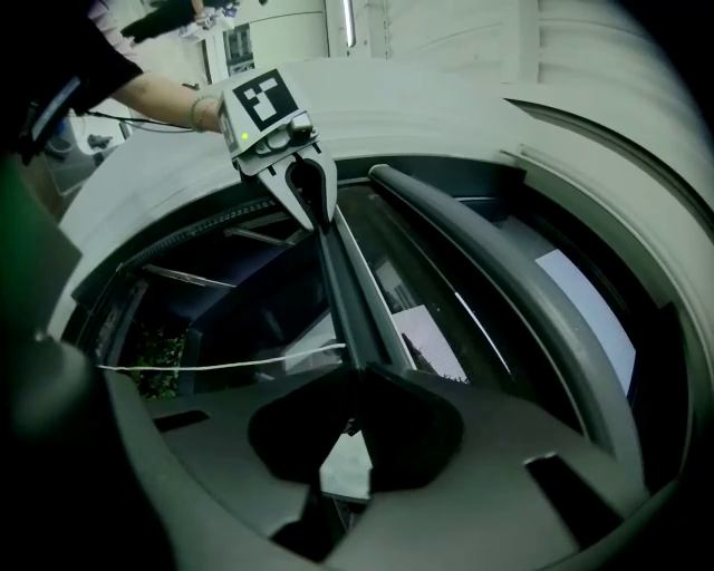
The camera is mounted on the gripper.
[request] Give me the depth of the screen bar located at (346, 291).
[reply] 145 mm
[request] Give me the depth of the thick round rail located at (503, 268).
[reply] 126 mm
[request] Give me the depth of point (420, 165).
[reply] 392 mm
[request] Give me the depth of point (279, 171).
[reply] 164 mm
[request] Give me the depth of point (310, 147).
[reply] 173 mm
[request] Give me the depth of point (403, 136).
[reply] 346 mm
